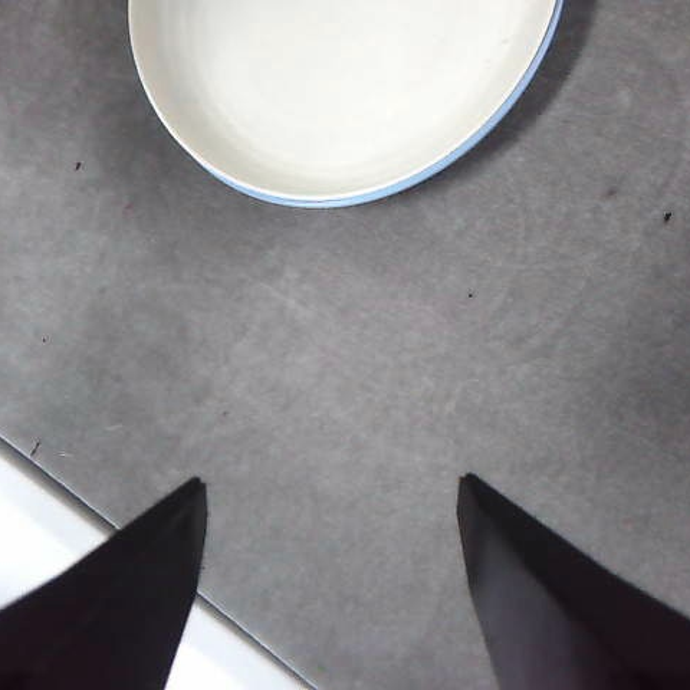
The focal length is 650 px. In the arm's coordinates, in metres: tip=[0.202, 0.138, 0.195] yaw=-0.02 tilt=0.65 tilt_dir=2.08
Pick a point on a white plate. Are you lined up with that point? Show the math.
White plate: pixel (306, 101)
Where the gripper would land if lowered vertically: (468, 478)
Offset right in the image ≈ -0.070 m
Offset up in the image ≈ 0.181 m
Image right, in the arm's axes = (cos(yaw), sin(yaw)) = (cos(-0.02), sin(-0.02)) = (1.000, -0.020)
Image up, in the arm's axes = (-sin(yaw), cos(yaw)) = (0.020, 1.000)
Move = offset right · image right + offset up · image up = -0.070 · (1.000, -0.020) + 0.181 · (0.020, 1.000) = (-0.066, 0.182) m
Target = tip + move = (0.202, 0.138) + (-0.066, 0.182) = (0.136, 0.320) m
Length of the move = √((-0.066)² + 0.182²) = 0.194 m
Lined up (within 0.02 m)? 0.194 ≥ 0.02, so no
